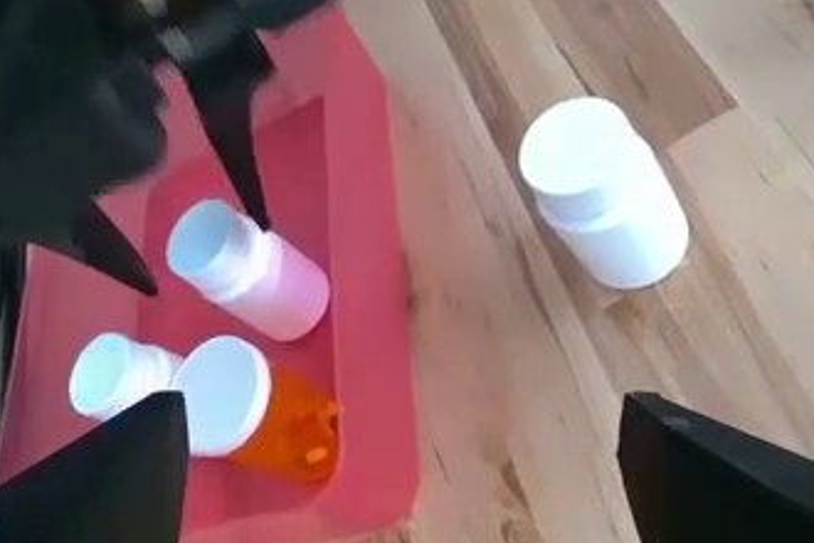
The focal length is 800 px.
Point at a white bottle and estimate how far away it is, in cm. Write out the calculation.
Pixel: (608, 206)
Opposite edges: (556, 231), (654, 156)
Size in pixels = √((654 - 556)² + (231 - 156)²) = 123 px
Actual size ≈ 3.8 cm
Depth = focal length · actual size / size in pixels = 800 · 3.8 / 123 = 24.7 cm
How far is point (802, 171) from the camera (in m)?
0.28
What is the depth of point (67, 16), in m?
0.21
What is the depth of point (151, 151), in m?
0.22
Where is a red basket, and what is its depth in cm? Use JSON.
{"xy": [344, 132], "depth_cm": 33.7}
